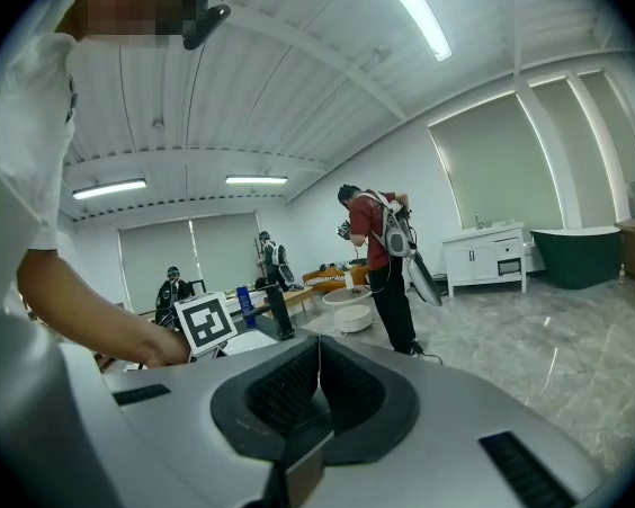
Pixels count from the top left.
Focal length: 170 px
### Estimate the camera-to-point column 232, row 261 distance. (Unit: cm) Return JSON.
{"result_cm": 421}

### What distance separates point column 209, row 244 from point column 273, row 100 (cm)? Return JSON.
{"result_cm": 354}

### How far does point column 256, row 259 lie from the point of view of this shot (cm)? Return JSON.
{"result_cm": 461}

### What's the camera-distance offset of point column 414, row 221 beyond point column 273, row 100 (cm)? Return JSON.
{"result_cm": 104}

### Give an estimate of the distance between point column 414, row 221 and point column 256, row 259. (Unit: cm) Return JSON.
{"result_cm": 398}

